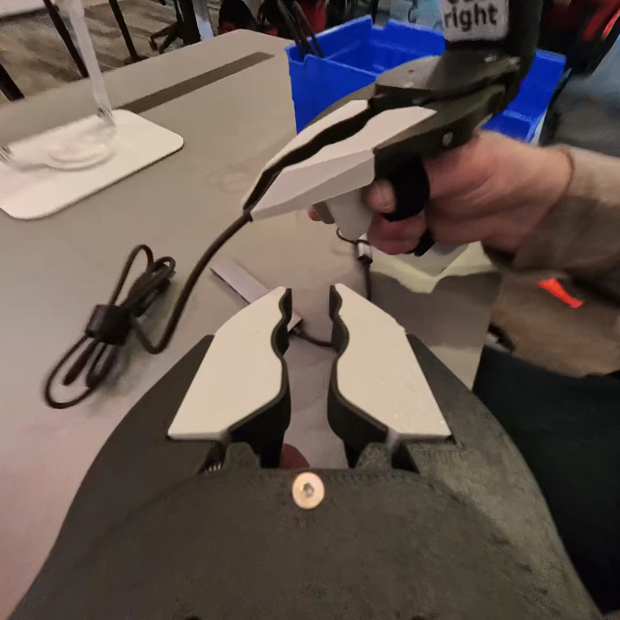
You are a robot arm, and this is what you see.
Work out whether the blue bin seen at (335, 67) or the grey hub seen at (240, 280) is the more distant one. the blue bin
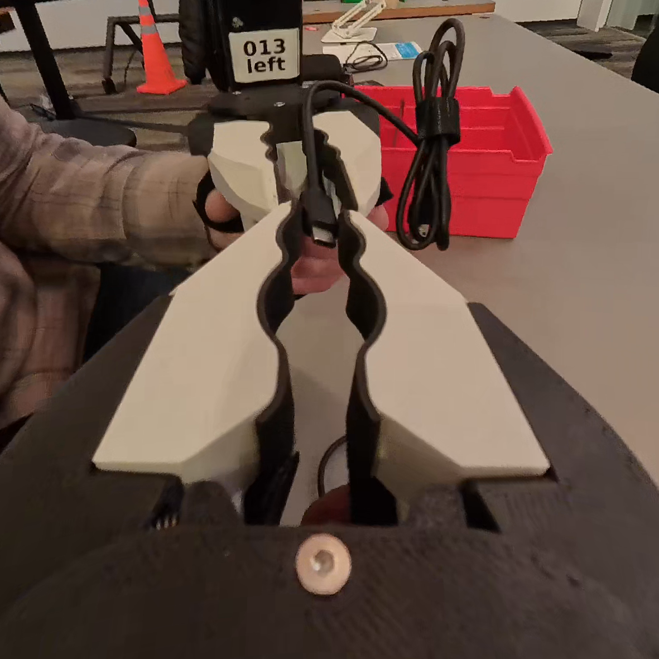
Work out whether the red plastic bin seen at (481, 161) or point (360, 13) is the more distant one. point (360, 13)
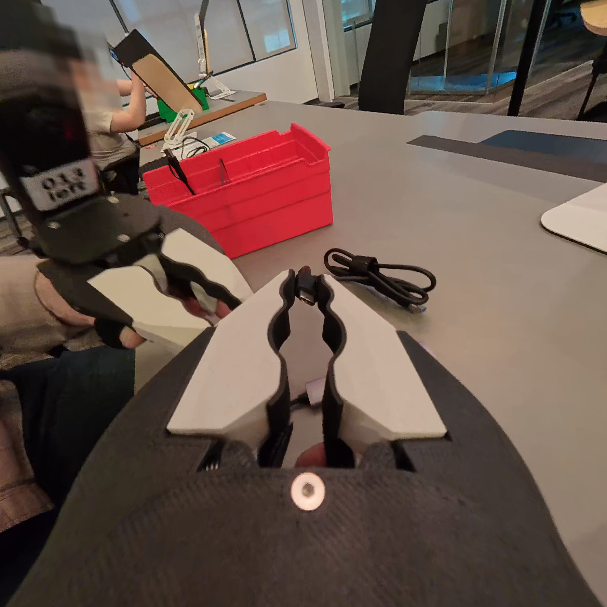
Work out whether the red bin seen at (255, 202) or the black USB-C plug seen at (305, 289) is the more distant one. the red bin
